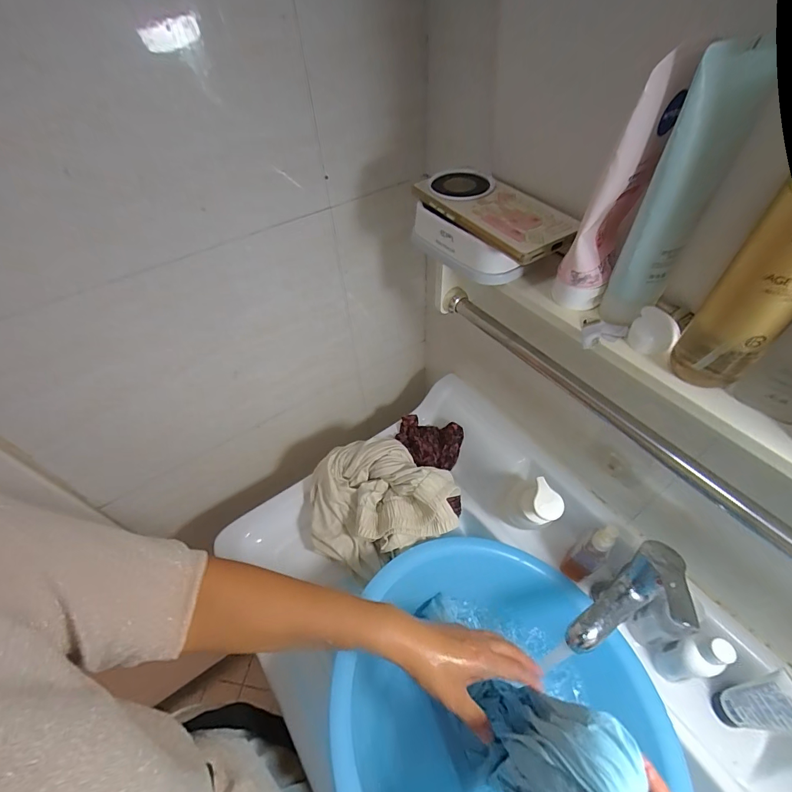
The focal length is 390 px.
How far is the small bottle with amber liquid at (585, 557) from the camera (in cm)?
50.4
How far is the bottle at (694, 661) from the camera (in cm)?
44.6
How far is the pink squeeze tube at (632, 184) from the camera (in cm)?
27.3
